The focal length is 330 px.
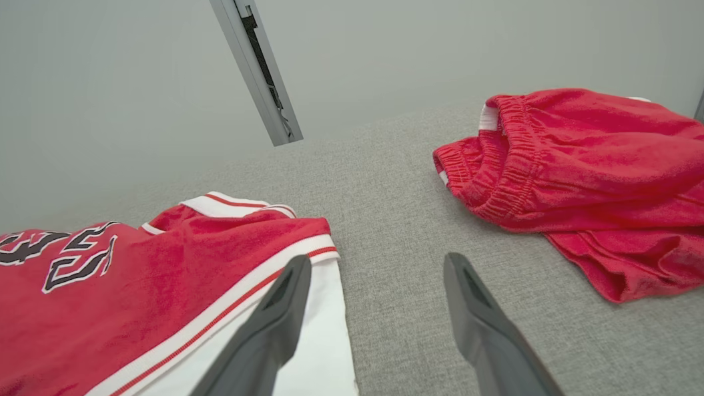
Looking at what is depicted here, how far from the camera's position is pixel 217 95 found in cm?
65.7

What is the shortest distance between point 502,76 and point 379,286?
0.664 meters

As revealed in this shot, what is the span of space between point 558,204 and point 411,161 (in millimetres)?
143

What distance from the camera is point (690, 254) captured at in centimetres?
13.0

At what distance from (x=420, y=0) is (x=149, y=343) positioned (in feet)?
2.148

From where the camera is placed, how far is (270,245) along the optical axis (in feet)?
0.638

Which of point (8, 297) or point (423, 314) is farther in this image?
point (8, 297)

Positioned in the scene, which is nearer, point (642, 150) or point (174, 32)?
point (642, 150)

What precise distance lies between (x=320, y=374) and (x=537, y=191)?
146mm

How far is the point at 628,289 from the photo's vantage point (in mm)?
136

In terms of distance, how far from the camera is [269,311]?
81 mm

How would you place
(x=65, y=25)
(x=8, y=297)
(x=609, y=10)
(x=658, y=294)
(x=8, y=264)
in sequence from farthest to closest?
(x=609, y=10)
(x=65, y=25)
(x=8, y=264)
(x=8, y=297)
(x=658, y=294)

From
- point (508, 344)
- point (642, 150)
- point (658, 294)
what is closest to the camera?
point (508, 344)

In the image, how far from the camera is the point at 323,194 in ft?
0.908

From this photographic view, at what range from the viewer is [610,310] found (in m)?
0.143

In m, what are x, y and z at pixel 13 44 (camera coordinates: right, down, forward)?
(-0.563, -0.256, 0.577)

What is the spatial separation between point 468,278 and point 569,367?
0.280 feet

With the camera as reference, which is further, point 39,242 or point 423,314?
point 39,242

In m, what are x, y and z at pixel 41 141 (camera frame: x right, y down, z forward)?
(-0.596, -0.108, 0.660)

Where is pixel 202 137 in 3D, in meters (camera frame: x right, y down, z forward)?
(-0.299, -0.119, 0.693)

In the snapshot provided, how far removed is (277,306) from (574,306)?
0.479 feet

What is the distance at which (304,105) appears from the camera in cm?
69.5

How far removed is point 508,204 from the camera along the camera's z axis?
17.9 cm
